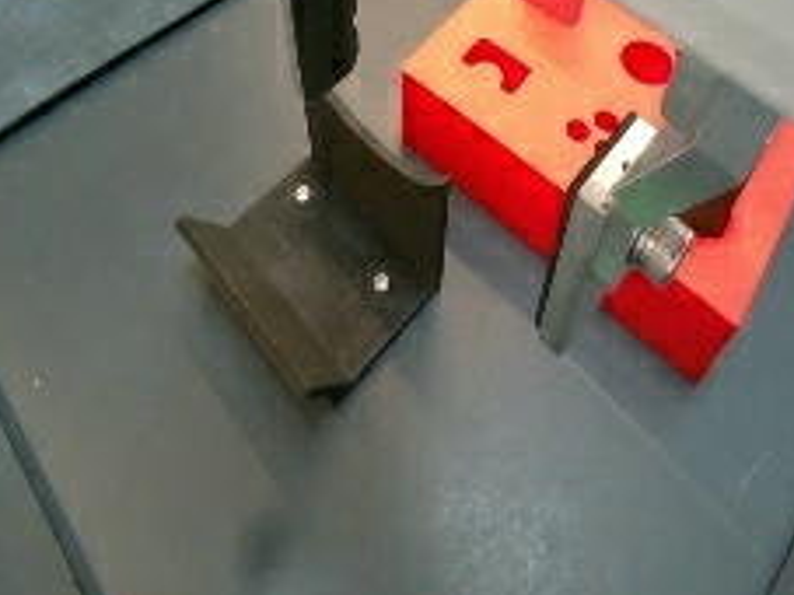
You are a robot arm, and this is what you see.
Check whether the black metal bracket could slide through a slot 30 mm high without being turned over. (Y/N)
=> N
